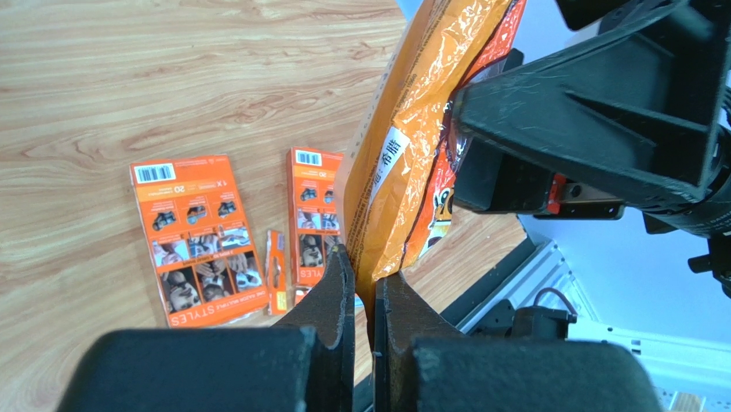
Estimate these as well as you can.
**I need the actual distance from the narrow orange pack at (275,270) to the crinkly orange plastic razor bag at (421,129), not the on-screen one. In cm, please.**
My estimate is 36.3 cm.

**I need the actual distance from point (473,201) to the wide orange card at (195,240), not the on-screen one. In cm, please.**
My estimate is 29.4 cm.

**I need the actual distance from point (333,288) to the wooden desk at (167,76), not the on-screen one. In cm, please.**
My estimate is 45.7 cm.

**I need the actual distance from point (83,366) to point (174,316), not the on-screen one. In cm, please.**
My estimate is 36.8 cm.

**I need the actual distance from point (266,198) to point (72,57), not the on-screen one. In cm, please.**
My estimate is 25.2 cm.

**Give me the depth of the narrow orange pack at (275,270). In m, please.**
Depth: 0.438 m.

